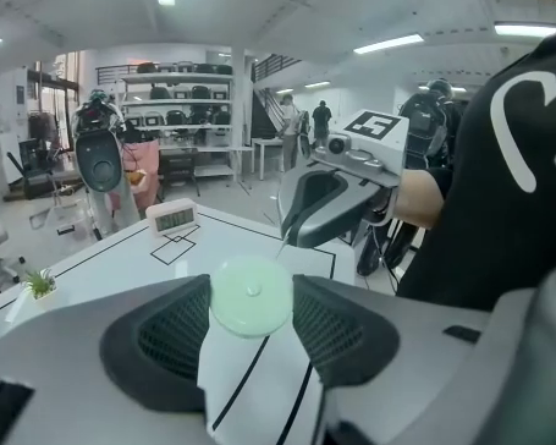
which nearer point (136, 261) or the tape measure seen at (249, 297)	tape measure seen at (249, 297)
further back: point (209, 36) or point (400, 95)	point (400, 95)
point (328, 29) to point (400, 95) straight line (cm)	202
point (235, 161) depth (from camera) (cm)	331
shallower of point (146, 81) and point (313, 50)	point (146, 81)
